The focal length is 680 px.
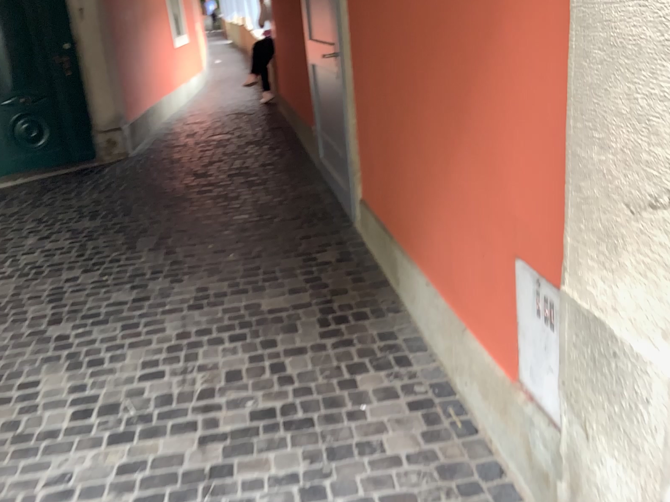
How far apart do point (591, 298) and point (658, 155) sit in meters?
0.37

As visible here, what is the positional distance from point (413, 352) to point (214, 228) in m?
2.02

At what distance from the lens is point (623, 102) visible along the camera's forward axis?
117cm

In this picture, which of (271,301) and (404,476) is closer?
(404,476)

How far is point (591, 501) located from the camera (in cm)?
152

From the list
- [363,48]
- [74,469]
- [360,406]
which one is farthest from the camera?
[363,48]

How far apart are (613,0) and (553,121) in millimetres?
362

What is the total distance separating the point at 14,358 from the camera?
3.00 m

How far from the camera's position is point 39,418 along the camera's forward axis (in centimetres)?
256

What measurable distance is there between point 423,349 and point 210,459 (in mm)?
986

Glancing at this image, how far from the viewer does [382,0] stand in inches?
104

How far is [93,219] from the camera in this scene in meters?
4.83

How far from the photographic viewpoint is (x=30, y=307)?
11.5 feet

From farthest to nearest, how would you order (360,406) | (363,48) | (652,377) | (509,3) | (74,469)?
1. (363,48)
2. (360,406)
3. (74,469)
4. (509,3)
5. (652,377)

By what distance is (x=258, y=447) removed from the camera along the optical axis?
232 cm

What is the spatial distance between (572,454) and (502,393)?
1.51 ft

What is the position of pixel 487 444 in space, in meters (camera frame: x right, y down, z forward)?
(0.49, 0.62, 2.21)

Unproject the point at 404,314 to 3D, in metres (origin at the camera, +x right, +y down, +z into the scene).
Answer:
(0.31, 0.28, 3.05)

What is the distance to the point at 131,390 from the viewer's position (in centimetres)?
269

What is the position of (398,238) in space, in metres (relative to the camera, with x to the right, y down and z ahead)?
(0.28, -0.06, 2.97)

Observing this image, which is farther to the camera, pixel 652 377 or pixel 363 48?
pixel 363 48

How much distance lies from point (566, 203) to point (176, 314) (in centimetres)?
228

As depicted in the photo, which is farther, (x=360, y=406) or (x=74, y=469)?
(x=360, y=406)
